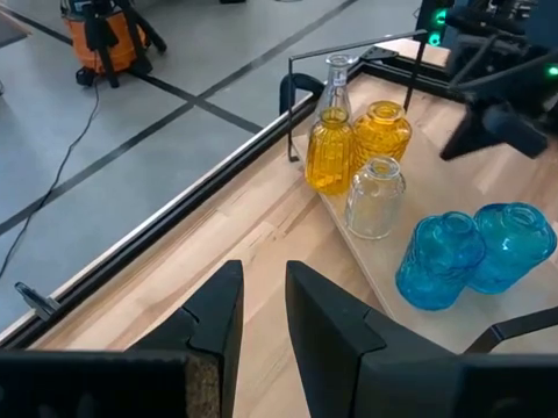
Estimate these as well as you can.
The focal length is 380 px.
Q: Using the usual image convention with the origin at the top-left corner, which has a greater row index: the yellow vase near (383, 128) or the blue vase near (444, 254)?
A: the blue vase
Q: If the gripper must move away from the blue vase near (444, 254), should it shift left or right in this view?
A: left
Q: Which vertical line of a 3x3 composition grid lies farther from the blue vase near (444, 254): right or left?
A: left
